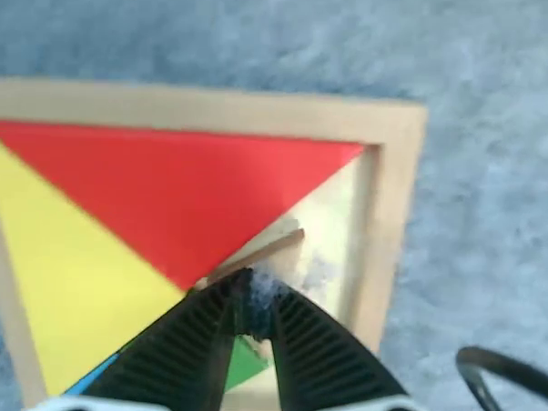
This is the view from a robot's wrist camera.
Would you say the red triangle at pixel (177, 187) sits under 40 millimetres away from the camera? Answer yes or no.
no

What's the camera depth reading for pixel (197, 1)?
about 94 millimetres

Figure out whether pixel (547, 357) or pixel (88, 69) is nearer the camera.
pixel (88, 69)

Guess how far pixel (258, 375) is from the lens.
about 147 millimetres

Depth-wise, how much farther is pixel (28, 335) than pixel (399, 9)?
about 36 millimetres

